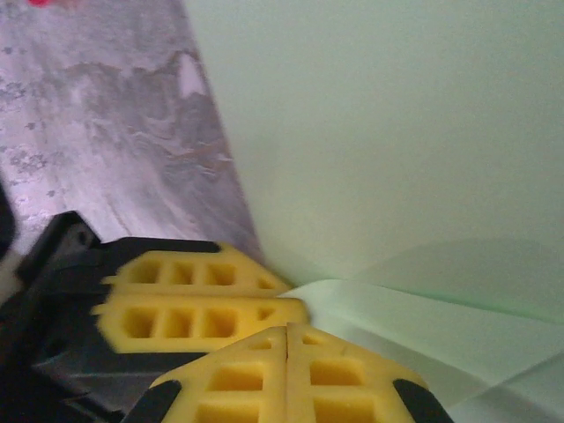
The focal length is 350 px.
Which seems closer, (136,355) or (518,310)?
(518,310)

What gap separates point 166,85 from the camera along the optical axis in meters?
0.163

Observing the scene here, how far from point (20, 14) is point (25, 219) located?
0.320 meters

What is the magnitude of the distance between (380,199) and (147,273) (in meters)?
0.083

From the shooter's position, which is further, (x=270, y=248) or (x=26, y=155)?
(x=26, y=155)

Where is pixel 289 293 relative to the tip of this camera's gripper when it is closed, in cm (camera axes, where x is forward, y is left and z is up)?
(2.4, -0.1, 0.8)

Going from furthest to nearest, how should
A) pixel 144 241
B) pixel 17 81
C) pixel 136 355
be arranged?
pixel 17 81 → pixel 144 241 → pixel 136 355

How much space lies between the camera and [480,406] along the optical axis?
0.265ft

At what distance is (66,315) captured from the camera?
0.106m

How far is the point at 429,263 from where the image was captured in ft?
0.267

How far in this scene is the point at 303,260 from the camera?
0.388ft

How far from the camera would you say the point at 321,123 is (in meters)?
0.095

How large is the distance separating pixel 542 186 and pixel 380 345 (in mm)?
58

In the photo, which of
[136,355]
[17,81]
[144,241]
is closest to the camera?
[136,355]

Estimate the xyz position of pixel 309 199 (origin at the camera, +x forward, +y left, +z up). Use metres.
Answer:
(0.108, -0.008, 0.004)

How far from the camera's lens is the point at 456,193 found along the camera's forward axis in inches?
2.83

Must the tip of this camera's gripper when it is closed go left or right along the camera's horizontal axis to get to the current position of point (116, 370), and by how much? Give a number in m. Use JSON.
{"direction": "left", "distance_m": 0.045}

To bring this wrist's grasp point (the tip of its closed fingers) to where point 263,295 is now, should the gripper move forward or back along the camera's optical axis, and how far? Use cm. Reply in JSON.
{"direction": "forward", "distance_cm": 2.1}

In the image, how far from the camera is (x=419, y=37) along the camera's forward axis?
6.9cm

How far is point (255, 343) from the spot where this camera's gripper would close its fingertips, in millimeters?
16

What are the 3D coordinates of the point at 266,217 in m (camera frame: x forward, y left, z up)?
(0.128, 0.006, -0.002)

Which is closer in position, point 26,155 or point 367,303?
point 367,303

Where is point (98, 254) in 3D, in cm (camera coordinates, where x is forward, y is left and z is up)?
(12.0, 6.5, -1.5)

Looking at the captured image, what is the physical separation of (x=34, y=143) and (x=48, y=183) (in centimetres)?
7.0

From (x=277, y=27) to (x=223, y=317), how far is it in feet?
0.292

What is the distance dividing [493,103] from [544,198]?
0.019 m

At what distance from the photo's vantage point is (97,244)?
15.3 centimetres
